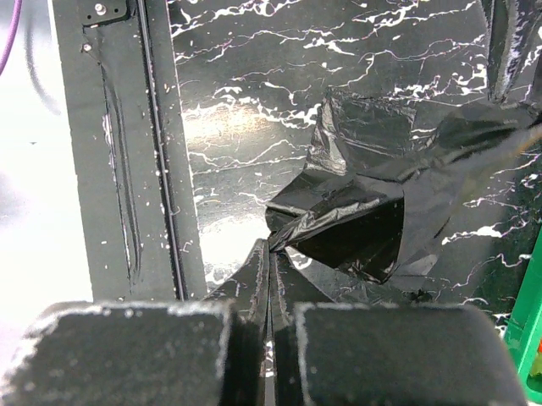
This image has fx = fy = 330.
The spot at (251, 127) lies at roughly 434 mm from the camera.
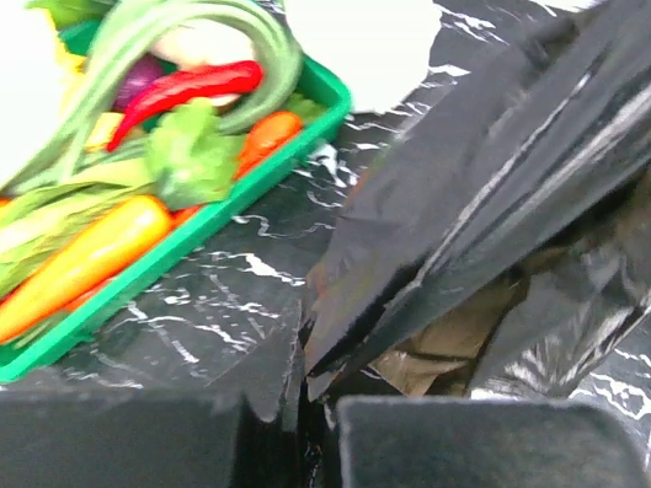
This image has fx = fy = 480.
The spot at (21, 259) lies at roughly 363 mm from the camera.
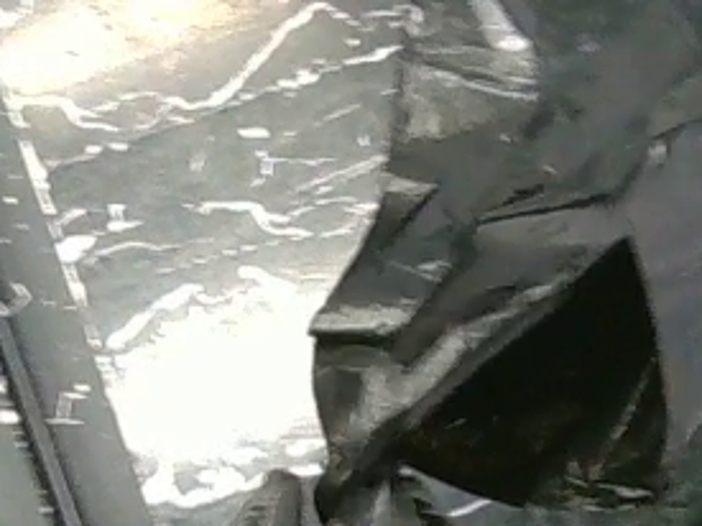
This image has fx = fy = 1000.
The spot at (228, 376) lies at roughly 405 mm from the camera.
